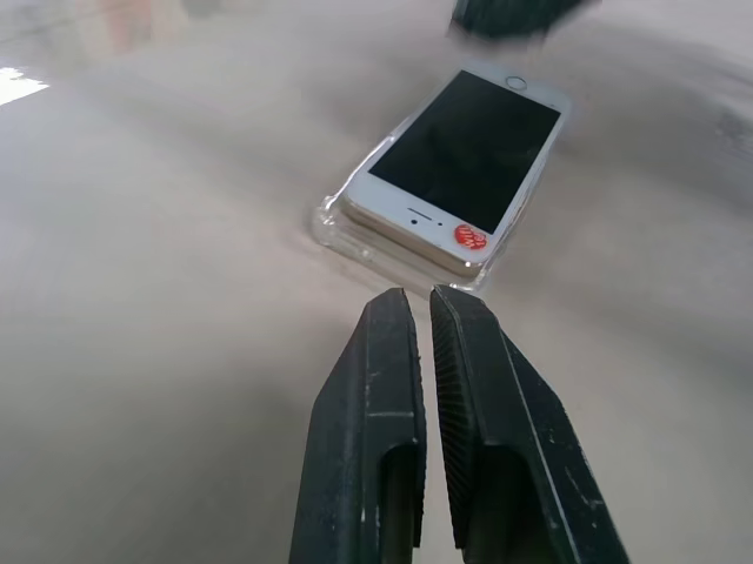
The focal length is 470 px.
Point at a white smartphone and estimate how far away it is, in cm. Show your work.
Pixel: (464, 160)
Edges: (399, 125), (528, 193)
Apparent size = √((528 - 399)² + (193 - 125)²) = 146 px
Actual size ≈ 5.7 cm
Distance = focal length × actual size / apparent size = 470 × 5.7 / 146 = 18.3 cm
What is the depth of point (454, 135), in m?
0.185
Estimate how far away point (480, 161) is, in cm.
17.8
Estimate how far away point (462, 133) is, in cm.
18.7
